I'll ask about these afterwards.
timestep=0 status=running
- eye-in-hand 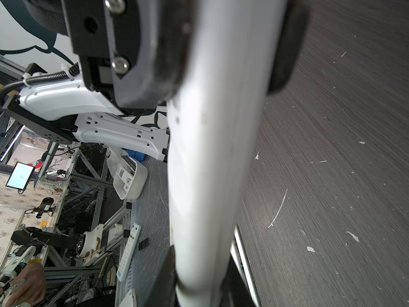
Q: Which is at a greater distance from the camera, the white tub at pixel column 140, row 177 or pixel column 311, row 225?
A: My answer is the white tub at pixel column 140, row 177.
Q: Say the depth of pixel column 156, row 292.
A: Depth: 5.8 centimetres.
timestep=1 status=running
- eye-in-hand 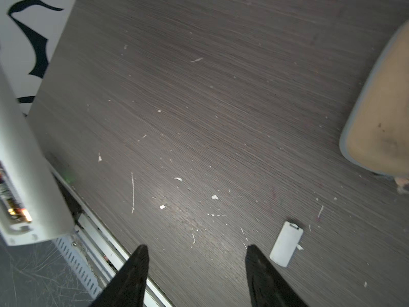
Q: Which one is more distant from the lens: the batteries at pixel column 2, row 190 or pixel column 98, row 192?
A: Pixel column 98, row 192, by depth.
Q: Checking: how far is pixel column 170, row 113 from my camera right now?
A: Roughly 33.9 centimetres.
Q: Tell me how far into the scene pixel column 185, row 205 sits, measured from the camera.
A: It's roughly 31.2 centimetres from the lens.
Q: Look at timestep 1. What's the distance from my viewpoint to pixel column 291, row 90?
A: 27.5 centimetres or so.
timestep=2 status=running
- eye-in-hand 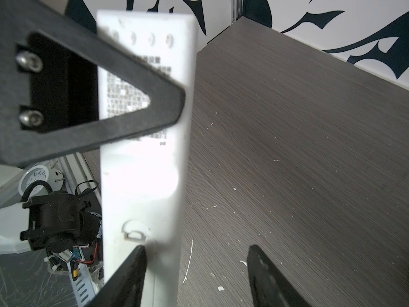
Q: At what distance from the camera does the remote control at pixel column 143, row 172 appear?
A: Its depth is about 8.8 centimetres.
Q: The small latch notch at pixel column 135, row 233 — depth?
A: It's roughly 9.4 centimetres from the lens.
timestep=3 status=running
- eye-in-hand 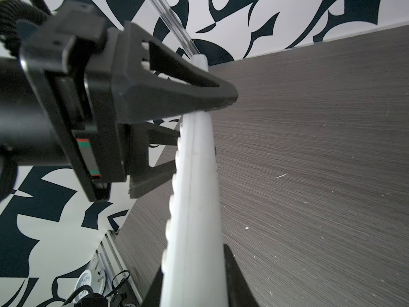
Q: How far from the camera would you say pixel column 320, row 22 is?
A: I'd say 42.9 centimetres.
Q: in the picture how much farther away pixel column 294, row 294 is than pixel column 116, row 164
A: It's 16.4 centimetres deeper.
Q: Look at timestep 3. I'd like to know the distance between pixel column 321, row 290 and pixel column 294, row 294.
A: Approximately 3.7 centimetres.
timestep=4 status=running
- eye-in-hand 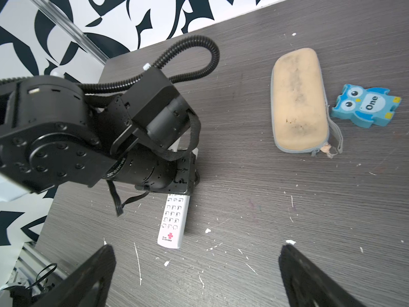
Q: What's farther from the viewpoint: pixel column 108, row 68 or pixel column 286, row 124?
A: Pixel column 108, row 68 sits farther back.
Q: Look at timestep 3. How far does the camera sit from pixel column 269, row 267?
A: About 29.1 centimetres.
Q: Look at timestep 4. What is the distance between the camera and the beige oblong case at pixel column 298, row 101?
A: Roughly 28.0 centimetres.
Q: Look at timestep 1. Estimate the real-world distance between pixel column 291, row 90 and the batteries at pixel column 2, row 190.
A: About 35.0 centimetres.
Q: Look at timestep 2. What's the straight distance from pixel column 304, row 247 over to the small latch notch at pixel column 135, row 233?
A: Approximately 34.4 centimetres.
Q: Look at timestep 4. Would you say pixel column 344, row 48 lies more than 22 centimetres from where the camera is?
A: yes
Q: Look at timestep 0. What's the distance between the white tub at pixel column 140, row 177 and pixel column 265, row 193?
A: Best guess: 54.4 centimetres.
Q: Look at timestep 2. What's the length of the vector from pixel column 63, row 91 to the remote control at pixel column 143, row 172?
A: I get 5.4 centimetres.
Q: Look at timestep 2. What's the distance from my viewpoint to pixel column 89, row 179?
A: Somewhere near 46.0 centimetres.
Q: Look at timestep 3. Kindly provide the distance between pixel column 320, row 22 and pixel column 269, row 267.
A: I'd say 52.5 centimetres.
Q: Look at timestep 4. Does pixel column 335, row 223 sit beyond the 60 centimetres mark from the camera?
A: no
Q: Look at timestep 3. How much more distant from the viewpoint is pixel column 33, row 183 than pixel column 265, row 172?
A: Around 9.0 centimetres, I think.
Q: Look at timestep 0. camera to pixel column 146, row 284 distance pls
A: Approximately 52.4 centimetres.
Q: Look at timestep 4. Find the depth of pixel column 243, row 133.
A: Somewhere near 35.5 centimetres.
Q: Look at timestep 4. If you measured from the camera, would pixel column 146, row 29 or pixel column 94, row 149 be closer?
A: The nearer one is pixel column 94, row 149.
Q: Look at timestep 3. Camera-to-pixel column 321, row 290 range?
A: I'd say 24.5 centimetres.
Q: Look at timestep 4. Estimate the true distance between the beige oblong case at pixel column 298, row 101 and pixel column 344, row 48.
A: Straight line: 15.2 centimetres.
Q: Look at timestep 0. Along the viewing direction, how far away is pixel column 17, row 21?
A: 44.3 centimetres from the camera.
